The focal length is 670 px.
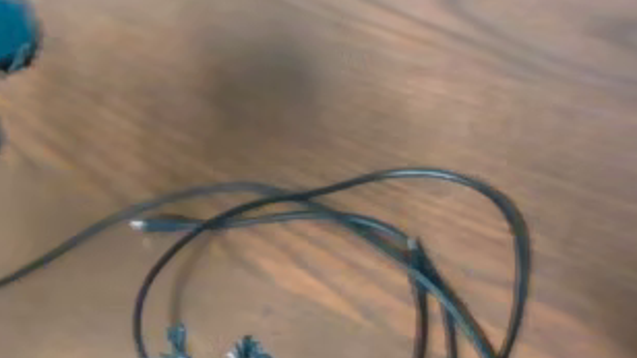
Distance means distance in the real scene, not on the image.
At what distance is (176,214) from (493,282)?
191 millimetres

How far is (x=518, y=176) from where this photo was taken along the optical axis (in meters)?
0.420

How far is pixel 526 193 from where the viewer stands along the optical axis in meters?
0.414

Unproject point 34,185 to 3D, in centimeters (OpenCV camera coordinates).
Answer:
(-19.8, 0.4, 44.4)

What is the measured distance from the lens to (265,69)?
0.476 m

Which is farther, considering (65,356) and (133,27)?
(133,27)

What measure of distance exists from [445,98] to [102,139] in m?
0.234

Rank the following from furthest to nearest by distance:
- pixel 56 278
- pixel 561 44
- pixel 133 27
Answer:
pixel 133 27, pixel 561 44, pixel 56 278

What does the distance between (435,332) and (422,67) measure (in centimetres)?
18.0

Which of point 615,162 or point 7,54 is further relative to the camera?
point 615,162

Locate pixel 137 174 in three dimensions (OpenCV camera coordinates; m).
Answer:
(-0.123, -0.003, 0.441)

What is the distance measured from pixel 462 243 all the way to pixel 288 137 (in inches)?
5.02

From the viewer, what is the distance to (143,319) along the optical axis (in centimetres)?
39.1

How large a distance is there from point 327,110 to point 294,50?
5.8 centimetres

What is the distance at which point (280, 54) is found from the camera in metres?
0.482

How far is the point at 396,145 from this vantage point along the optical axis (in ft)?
1.436

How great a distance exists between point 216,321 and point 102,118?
17.8cm

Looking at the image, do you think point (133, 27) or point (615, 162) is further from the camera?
point (133, 27)

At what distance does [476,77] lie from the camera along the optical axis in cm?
45.8

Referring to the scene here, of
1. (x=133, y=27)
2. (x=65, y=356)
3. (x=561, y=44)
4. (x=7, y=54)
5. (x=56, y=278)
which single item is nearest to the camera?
(x=7, y=54)

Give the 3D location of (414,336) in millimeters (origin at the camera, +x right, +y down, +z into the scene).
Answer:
(50, 85, 377)

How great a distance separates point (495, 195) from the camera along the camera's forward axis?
415 mm

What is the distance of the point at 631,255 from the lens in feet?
1.285
